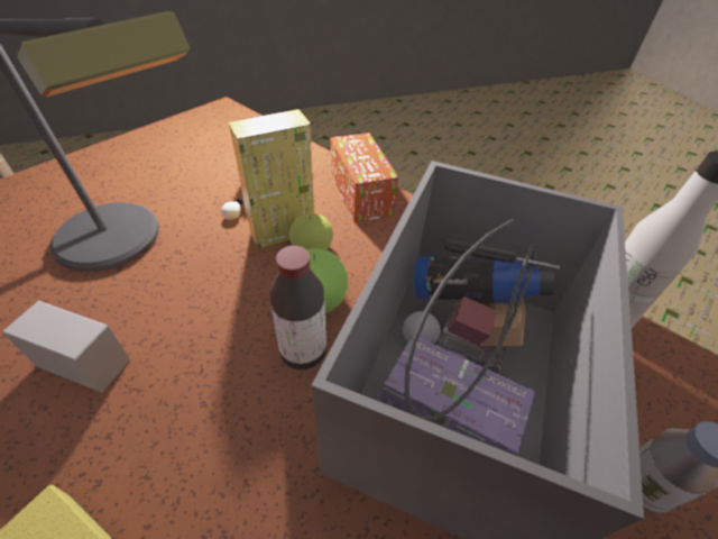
### How far is the block at pixel (x=68, y=345) from me, looking through this camera? No need to be exact.
around 41 cm

### Find the distance between the screwdriver at pixel (x=487, y=253) and the camera. No need to be exact.
around 42 cm

### dist the point at (x=541, y=176) to the block at pixel (x=68, y=345)? No need to be exact.
around 253 cm

### From where this photo was taken, how far away is the box at pixel (x=274, y=173)? No need to be exact.
around 53 cm

### I'm trying to figure out if the point at (x=380, y=185) or the point at (x=710, y=194) is closer to the camera. Which?
the point at (x=710, y=194)

### Is the point at (x=77, y=275) or is the point at (x=47, y=199) the farther one from the camera?
the point at (x=47, y=199)

### How much distance separates the camera from the point at (x=541, y=176)? No need to be exact.
around 245 cm

